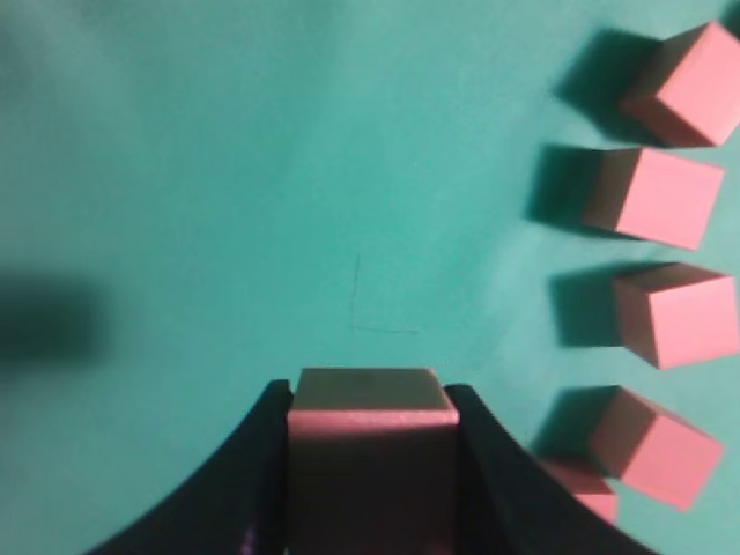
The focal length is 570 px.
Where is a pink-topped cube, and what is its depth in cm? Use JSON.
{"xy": [576, 476], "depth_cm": 22.3}
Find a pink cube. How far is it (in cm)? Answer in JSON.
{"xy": [645, 445], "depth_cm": 20.9}
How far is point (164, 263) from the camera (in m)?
0.222
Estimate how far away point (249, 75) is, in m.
0.215
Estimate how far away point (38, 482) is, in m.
0.233
